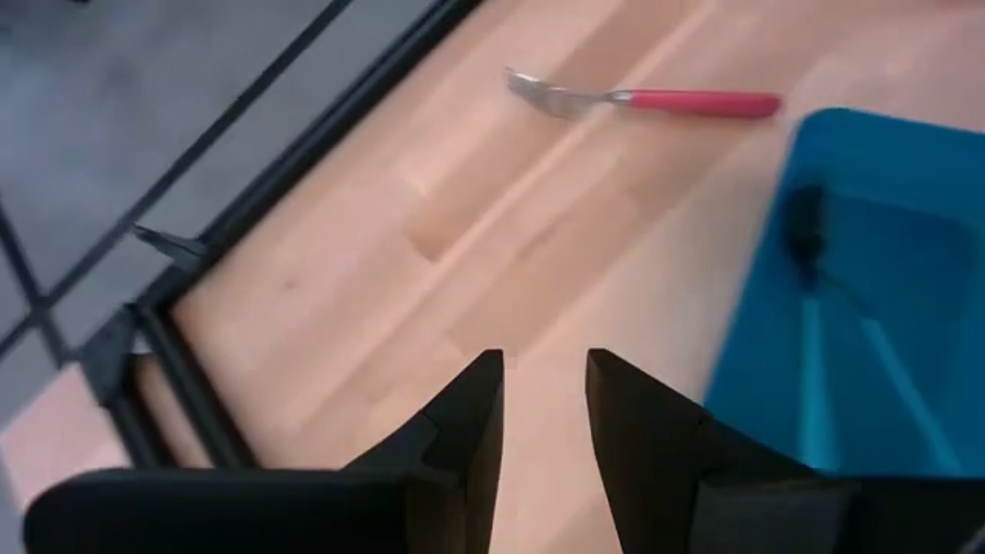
Q1. Sweeping right in the camera image, does the gripper travel away from or toward the black frame rail @ (142, 317)?
A1. away from

Q2. Suppose two grippers wait at opposite side edges of the image. Which one, right or left, has the shorter reach to the teal bin @ (850, 379)?
A2. right

Q3. In the camera image, if the gripper moves a little to the right, is it moving toward or away from the black frame rail @ (142, 317)?
A3. away from

